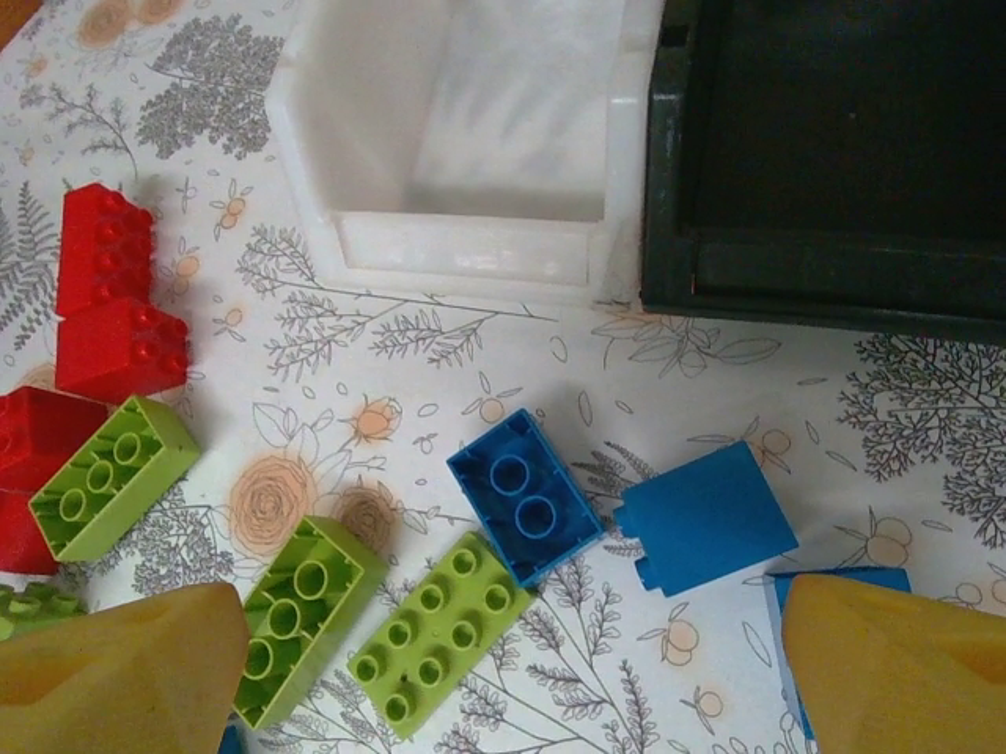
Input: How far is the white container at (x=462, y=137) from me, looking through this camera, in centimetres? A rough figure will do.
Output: ~27 centimetres
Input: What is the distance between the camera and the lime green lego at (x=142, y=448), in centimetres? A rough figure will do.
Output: ~24 centimetres
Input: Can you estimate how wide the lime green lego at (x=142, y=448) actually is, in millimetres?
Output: ~37 millimetres
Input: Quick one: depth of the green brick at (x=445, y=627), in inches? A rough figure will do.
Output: ~8 inches
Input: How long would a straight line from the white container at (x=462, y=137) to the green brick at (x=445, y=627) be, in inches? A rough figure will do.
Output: ~8 inches
